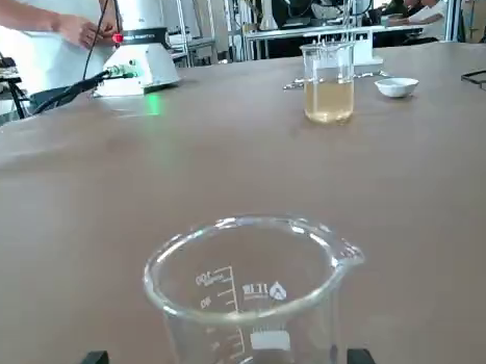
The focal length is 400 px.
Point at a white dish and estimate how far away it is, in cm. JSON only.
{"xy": [394, 86], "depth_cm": 64.9}
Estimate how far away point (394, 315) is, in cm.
19.5
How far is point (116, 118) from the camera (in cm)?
75.6
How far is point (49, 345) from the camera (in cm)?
19.8
